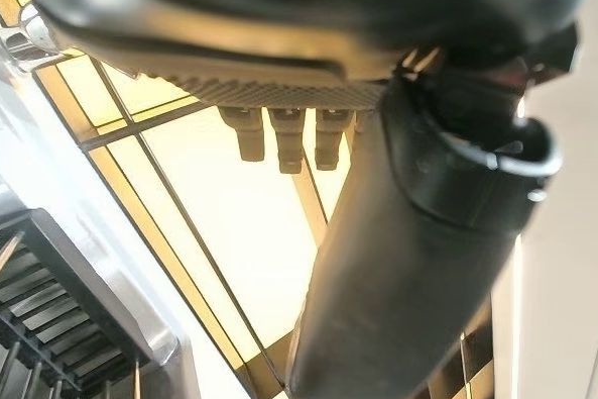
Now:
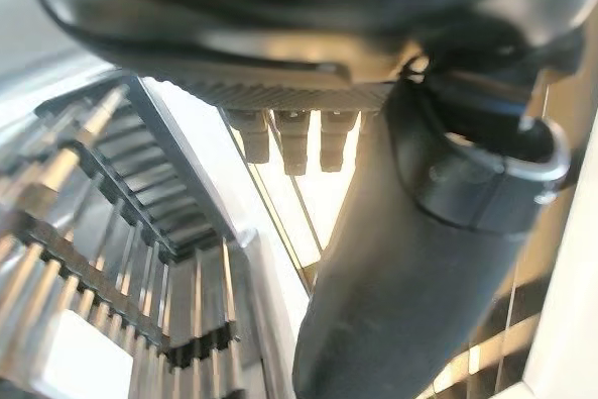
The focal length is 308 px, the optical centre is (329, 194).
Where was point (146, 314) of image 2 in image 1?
out of view
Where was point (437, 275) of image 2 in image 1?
on the gripper
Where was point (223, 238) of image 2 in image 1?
[135, 363]
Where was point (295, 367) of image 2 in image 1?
on the gripper
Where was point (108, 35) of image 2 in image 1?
on the gripper
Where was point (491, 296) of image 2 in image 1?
on the gripper
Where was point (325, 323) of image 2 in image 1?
on the gripper
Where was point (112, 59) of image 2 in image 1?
on the gripper
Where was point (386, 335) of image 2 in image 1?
on the gripper
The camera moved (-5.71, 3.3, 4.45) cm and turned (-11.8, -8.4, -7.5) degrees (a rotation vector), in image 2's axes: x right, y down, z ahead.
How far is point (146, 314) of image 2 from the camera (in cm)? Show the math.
Match in image 1: out of view, so can't triangulate
Depth ≈ 27.5 cm
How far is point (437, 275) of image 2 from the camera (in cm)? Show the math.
Match in image 1: it moves with the camera, so can't triangulate
Depth ≈ 6.0 cm
